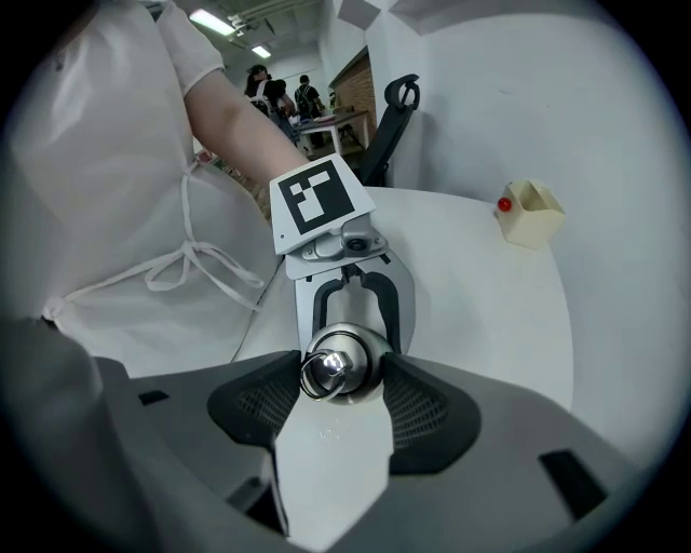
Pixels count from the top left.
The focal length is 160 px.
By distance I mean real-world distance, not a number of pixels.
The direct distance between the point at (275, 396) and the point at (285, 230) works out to 5 in.
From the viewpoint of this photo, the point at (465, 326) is 8 in away.
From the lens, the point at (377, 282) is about 7 in away.
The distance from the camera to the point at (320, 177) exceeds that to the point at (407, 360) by 2 in.
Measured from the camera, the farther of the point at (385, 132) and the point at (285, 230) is the point at (385, 132).
